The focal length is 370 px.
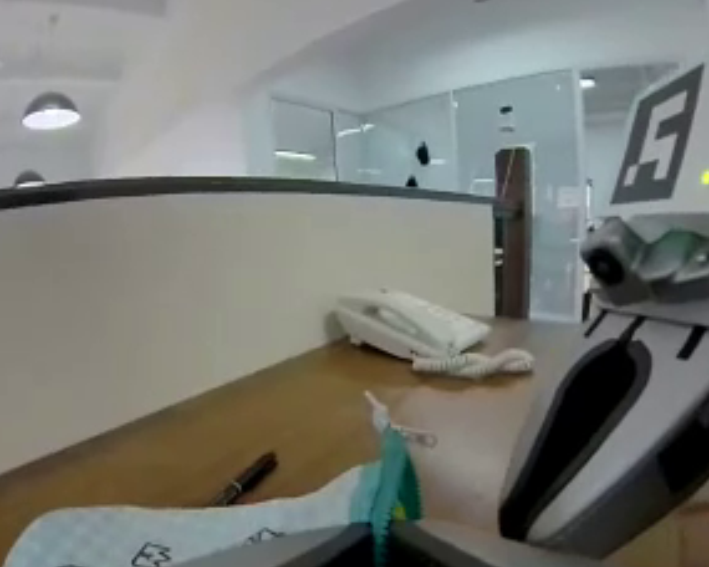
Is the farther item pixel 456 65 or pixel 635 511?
pixel 456 65

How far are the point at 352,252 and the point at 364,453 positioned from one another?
1.417 ft

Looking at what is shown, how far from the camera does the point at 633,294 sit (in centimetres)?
13.2

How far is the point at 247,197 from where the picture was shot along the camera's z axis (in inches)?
20.48

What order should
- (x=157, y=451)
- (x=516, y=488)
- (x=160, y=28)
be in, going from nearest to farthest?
(x=516, y=488) → (x=157, y=451) → (x=160, y=28)

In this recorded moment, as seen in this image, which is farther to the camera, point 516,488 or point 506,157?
point 506,157

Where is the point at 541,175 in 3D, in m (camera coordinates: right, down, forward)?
(1.787, -1.098, 3.408)

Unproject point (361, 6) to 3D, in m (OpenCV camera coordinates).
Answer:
(0.023, -1.779, 2.185)

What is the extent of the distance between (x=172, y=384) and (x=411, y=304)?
348mm

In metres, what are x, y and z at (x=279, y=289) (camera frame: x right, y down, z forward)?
(-0.112, 0.008, 0.564)

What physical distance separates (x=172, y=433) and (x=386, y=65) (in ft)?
14.79

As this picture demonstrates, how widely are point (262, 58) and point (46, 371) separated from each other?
312.2 cm

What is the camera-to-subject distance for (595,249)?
140mm

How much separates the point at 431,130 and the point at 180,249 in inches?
163.07

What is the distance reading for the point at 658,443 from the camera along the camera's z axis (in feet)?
0.28

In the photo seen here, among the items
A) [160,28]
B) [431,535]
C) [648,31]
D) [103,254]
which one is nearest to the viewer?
[431,535]

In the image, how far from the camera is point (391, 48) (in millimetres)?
3733

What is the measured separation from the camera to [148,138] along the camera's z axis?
13.068ft

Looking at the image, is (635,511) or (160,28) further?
(160,28)

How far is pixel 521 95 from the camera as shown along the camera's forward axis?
342.6 cm

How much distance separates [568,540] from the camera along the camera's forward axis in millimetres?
89

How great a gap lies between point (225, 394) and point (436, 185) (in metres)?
4.01

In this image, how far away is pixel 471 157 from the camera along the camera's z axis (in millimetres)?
3830
